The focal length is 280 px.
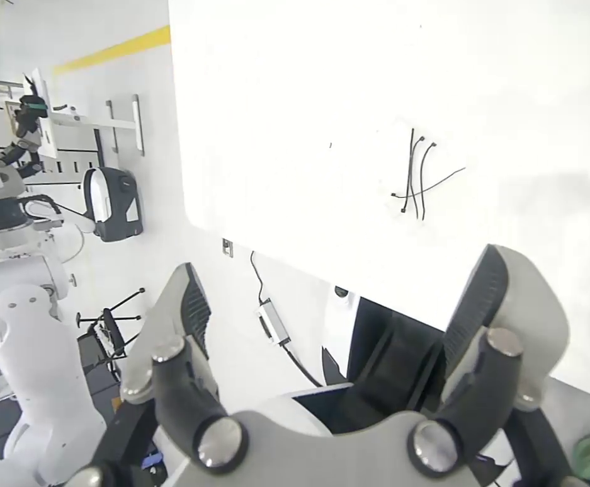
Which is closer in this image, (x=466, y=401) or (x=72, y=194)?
(x=466, y=401)

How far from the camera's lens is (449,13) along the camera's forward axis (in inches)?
10.30

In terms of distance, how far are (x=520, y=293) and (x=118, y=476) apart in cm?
11.5

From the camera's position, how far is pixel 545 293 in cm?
7.5

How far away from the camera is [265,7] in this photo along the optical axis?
0.442m

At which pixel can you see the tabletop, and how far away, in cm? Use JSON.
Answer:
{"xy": [312, 60], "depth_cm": 39.5}

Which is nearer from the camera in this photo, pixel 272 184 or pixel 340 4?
pixel 340 4

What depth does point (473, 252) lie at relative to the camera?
285 millimetres

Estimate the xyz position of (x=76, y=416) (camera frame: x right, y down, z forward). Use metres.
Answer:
(-0.368, 0.296, 0.534)

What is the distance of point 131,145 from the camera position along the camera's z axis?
2777mm

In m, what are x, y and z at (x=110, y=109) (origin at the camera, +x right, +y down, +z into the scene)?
(-1.713, -1.271, 2.919)

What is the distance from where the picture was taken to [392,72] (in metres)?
0.315

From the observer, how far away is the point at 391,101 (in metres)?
0.322

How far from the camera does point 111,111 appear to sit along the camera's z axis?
2914 mm

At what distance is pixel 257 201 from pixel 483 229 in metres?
0.388

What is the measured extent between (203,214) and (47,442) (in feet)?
1.568

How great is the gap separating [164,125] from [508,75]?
8.030ft

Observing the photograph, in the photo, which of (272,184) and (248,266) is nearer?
(272,184)
